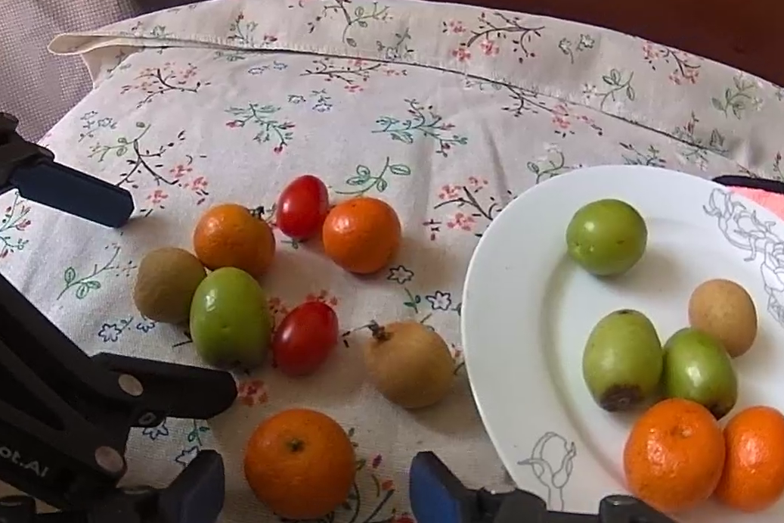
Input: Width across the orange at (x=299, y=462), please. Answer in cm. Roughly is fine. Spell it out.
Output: Three centimetres
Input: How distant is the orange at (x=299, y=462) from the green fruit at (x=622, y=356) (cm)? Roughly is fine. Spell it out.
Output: Ten centimetres
